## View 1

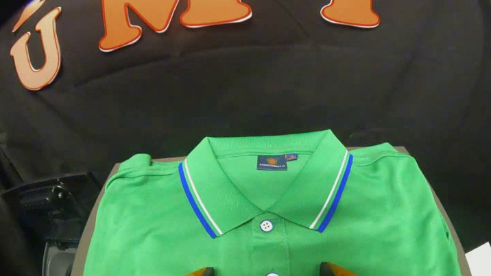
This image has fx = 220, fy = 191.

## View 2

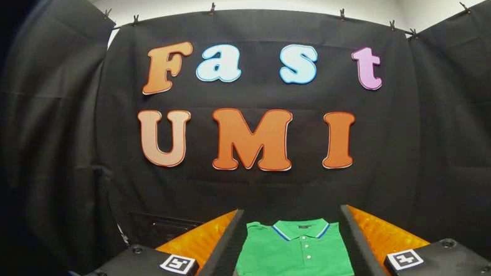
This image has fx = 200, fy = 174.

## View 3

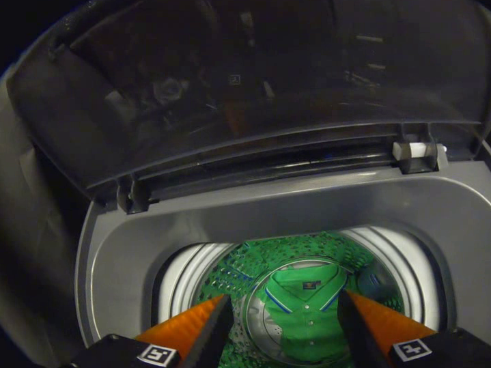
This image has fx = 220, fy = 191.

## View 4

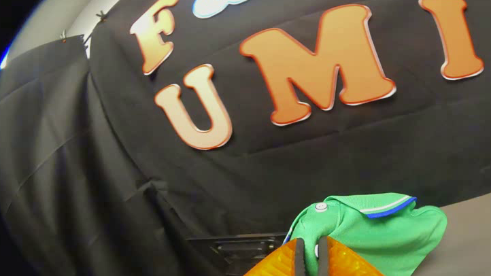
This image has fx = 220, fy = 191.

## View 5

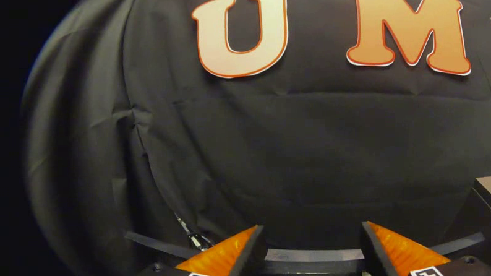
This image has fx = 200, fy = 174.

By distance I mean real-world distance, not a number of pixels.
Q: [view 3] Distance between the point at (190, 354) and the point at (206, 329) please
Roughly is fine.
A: 0.03 meters
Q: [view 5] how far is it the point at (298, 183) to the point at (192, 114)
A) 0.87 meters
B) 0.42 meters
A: B)
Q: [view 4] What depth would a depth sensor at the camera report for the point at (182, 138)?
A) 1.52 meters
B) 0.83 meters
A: B)
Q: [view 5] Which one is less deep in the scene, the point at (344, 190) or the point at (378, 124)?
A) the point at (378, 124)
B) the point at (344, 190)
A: A)
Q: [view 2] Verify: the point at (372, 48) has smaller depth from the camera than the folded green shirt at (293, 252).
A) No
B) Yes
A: A)
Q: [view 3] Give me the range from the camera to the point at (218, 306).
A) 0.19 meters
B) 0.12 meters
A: B)
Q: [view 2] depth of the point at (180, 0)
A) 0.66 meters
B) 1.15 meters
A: B)
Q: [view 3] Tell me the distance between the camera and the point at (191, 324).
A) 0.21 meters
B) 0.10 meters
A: B)
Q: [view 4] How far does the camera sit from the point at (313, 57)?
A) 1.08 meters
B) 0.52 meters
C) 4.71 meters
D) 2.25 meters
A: B)
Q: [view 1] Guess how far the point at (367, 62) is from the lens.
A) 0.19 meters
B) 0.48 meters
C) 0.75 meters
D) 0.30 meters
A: B)
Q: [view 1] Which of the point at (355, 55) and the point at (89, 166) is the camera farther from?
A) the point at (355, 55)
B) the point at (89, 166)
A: B)
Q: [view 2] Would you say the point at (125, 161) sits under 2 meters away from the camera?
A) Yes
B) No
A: A)
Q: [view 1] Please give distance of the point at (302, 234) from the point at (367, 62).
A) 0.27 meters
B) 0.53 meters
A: B)
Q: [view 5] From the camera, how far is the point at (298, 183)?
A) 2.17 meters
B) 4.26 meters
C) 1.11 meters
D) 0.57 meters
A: D)
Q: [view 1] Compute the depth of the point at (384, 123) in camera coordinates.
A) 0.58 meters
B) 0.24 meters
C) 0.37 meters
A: A)
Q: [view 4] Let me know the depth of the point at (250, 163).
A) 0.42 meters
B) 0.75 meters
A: B)
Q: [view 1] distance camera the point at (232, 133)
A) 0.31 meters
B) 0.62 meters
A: B)
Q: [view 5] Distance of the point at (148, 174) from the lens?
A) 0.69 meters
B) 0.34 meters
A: A)
